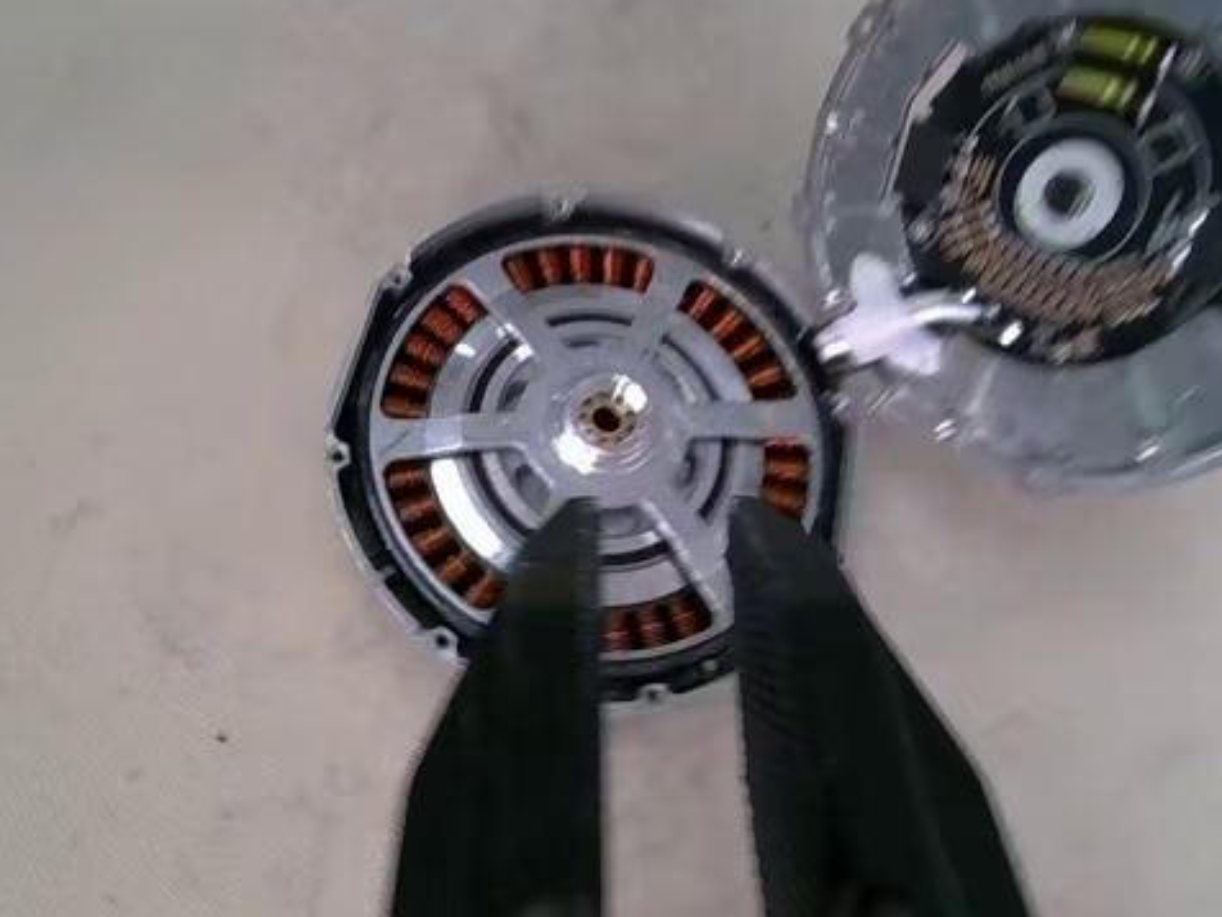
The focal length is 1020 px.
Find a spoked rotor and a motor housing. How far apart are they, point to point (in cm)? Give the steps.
Spoked rotor: at (596, 425), depth ≈ 17.2 cm
Motor housing: at (404, 543), depth ≈ 15.3 cm
Gap across the image ≈ 3.4 cm
Depth gap = 17.2 - 15.3 = 1.9 cm
Distance = √(gap across the image² + depth gap²) = √(3.4² + 1.9²) = 3.9 cm
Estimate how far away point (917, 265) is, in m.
0.17
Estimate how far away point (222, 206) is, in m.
0.21
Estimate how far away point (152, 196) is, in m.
0.21
